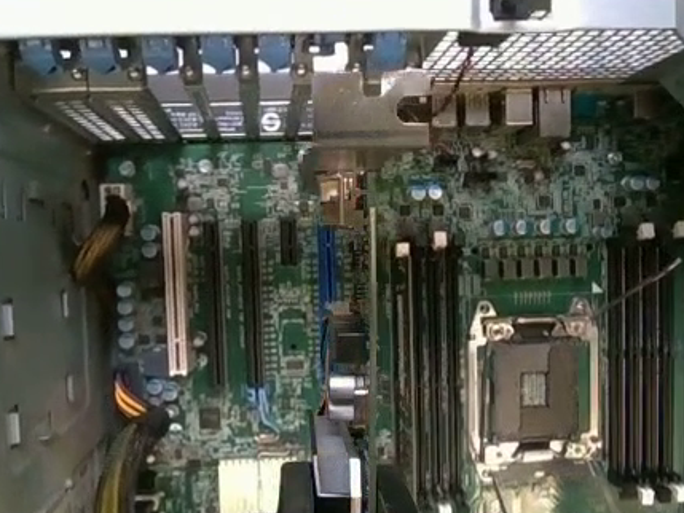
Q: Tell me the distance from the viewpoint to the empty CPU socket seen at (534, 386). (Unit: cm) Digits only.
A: 35.9
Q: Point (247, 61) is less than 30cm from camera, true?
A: Yes
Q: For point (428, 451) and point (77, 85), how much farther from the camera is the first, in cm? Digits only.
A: 12.4
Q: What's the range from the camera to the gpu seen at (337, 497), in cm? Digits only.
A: 12.6
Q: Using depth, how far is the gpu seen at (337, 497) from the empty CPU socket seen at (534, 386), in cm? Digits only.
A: 25.8
